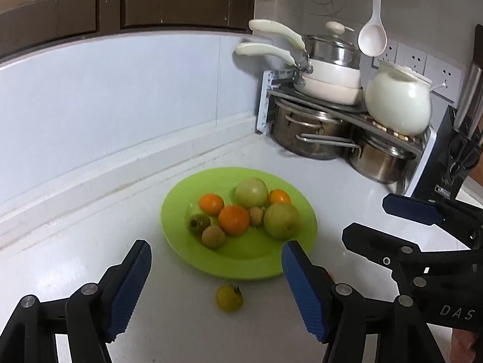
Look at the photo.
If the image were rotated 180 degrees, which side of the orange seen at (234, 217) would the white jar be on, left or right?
Left.
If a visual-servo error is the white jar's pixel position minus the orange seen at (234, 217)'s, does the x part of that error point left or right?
Right.
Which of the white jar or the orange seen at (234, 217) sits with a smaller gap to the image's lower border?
The orange.
